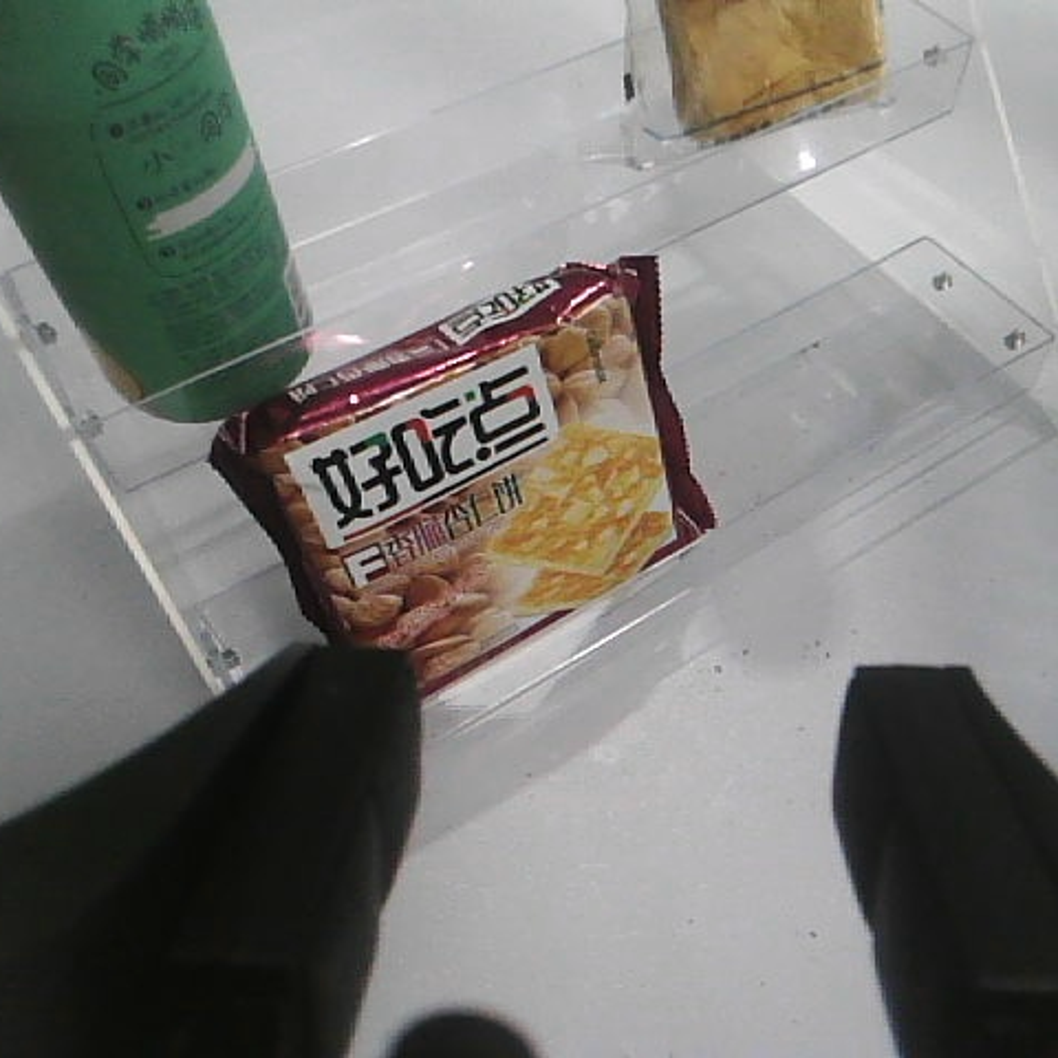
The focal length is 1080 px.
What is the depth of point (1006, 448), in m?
0.455
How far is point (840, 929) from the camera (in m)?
0.340
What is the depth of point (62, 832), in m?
0.078
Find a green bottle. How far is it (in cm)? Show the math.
Pixel: (100, 111)
Edges: (21, 227), (255, 149)
Size in the image = √((255 − 21)² + (227 − 149)²) = 247 px
Actual size ≈ 6.2 cm
Depth = focal length × actual size ÷ size in the image = 1080 × 6.2 ÷ 247 = 27.1 cm
